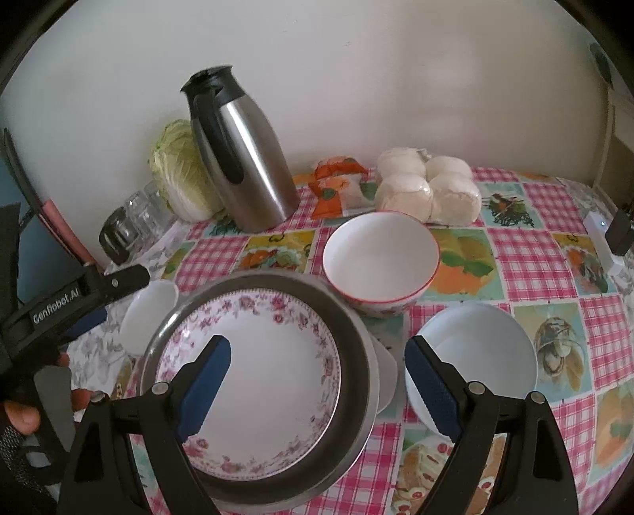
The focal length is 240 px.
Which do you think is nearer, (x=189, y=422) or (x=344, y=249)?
(x=189, y=422)

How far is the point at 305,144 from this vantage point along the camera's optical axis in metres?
0.45

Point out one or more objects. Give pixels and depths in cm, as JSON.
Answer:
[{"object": "steel basin", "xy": [357, 357], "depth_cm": 17.5}, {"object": "white bowl", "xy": [480, 349], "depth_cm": 16.9}, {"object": "red-rimmed bowl", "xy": [380, 258], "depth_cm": 26.7}, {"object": "floral-rimmed plate", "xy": [254, 369], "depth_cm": 21.4}]

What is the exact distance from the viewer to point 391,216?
247mm

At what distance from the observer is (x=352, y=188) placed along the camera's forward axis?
0.33 meters

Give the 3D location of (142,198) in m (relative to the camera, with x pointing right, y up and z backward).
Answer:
(-0.488, 0.208, -0.530)

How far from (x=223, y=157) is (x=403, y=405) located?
31.9 cm

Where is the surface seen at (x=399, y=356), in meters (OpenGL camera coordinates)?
(0.081, -0.081, -0.215)

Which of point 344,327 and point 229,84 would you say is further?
point 229,84

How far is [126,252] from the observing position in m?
0.46

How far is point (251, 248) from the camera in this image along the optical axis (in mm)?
369

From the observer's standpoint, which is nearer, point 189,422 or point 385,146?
point 189,422

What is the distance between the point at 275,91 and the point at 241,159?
0.21 m

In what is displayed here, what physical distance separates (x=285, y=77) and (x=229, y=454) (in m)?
0.55

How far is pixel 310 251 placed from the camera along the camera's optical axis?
0.33m

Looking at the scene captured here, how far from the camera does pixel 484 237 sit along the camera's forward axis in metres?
0.27

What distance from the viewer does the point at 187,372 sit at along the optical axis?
7.8cm

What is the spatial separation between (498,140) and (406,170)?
286 mm
